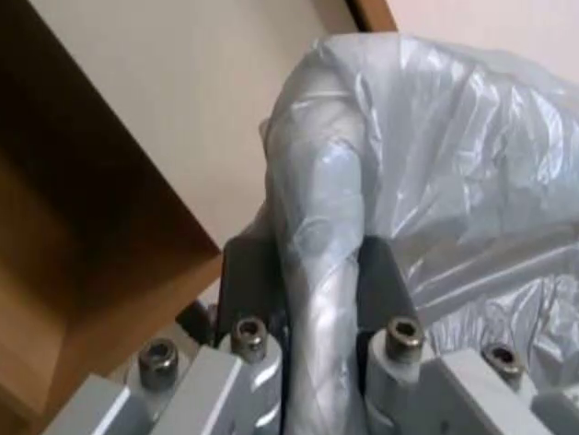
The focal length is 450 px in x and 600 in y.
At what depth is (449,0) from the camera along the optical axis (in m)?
0.602

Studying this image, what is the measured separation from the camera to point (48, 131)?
581 mm

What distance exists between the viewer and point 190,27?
24.5cm

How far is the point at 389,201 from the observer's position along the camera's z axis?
160 millimetres

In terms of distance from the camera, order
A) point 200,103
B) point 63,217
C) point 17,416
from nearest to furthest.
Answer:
1. point 200,103
2. point 17,416
3. point 63,217

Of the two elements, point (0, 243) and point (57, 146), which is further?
point (57, 146)

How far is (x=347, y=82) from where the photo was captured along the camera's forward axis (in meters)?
0.139

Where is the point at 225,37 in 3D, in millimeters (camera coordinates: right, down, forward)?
(-36, -75, 250)

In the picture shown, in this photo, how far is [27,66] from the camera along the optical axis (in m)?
0.561

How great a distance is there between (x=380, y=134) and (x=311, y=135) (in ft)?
0.099

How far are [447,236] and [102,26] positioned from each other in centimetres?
19.2

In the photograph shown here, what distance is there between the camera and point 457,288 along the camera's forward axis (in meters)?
0.180

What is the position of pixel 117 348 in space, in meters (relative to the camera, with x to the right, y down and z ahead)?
(-0.148, 0.085, 0.377)

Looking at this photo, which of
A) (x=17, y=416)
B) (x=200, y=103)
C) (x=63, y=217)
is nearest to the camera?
(x=200, y=103)

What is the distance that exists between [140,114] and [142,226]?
0.798 feet

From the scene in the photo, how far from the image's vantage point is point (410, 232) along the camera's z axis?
0.556 feet

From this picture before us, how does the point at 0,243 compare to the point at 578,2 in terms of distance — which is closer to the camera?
the point at 0,243

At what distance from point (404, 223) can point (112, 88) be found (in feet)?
0.579

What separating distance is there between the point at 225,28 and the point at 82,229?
39.8 cm

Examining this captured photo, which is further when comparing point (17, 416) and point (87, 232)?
point (87, 232)

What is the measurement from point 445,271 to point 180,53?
6.47 inches

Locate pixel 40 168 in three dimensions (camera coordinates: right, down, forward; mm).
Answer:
(-310, -46, 540)

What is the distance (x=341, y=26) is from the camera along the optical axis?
0.253 m
